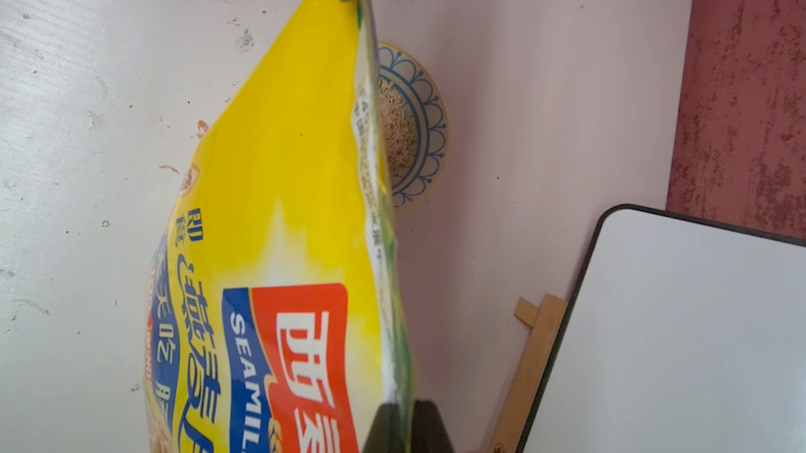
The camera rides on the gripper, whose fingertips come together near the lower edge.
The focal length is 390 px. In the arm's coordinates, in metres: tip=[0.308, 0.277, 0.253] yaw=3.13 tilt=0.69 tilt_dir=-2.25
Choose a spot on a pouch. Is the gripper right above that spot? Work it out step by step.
Pouch: at (284, 222)
Spot straight below the gripper: (405, 425)
Error right in the image ≈ -0.021 m
Error up in the image ≈ 0.046 m
Image right, in the arm's axes = (cos(yaw), sin(yaw)) = (cos(3.13), sin(3.13)) = (-1.000, 0.012)
Image up, in the arm's axes = (-sin(yaw), cos(yaw)) = (-0.012, -1.000)
Move = error right × image right + error up × image up = -0.021 × (-1.000, 0.012) + 0.046 × (-0.012, -1.000) = (0.020, -0.046) m
New position = tip + move = (0.308, 0.277) + (0.020, -0.046) = (0.328, 0.231) m
Length of the move = √(0.020² + (-0.046)²) = 0.050 m
Lined up (within 0.02 m)? 0.050 ≥ 0.02, so no
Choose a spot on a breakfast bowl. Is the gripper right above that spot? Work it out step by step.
Breakfast bowl: at (433, 124)
Spot straight below the gripper: (405, 425)
Error right in the image ≈ 0.119 m
Error up in the image ≈ 0.122 m
Image right, in the arm's axes = (cos(yaw), sin(yaw)) = (cos(3.13), sin(3.13)) = (-1.000, 0.012)
Image up, in the arm's axes = (-sin(yaw), cos(yaw)) = (-0.012, -1.000)
Move = error right × image right + error up × image up = 0.119 × (-1.000, 0.012) + 0.122 × (-0.012, -1.000) = (-0.120, -0.121) m
New position = tip + move = (0.308, 0.277) + (-0.120, -0.121) = (0.188, 0.156) m
Length of the move = √((-0.120)² + (-0.121)²) = 0.170 m
Lined up (within 0.02 m)? 0.170 ≥ 0.02, so no
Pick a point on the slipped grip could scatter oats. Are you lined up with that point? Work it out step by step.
Slipped grip could scatter oats: at (397, 130)
Spot straight below the gripper: (405, 425)
Error right in the image ≈ 0.093 m, ignoring height (the point only appears left of the landing spot because of the viewpoint)
Error up in the image ≈ 0.117 m
Image right, in the arm's axes = (cos(yaw), sin(yaw)) = (cos(3.13), sin(3.13)) = (-1.000, 0.012)
Image up, in the arm's axes = (-sin(yaw), cos(yaw)) = (-0.012, -1.000)
Move = error right × image right + error up × image up = 0.093 × (-1.000, 0.012) + 0.117 × (-0.012, -1.000) = (-0.094, -0.116) m
New position = tip + move = (0.308, 0.277) + (-0.094, -0.116) = (0.214, 0.161) m
Length of the move = √((-0.094)² + (-0.116)²) = 0.149 m
Lined up (within 0.02 m)? 0.149 ≥ 0.02, so no
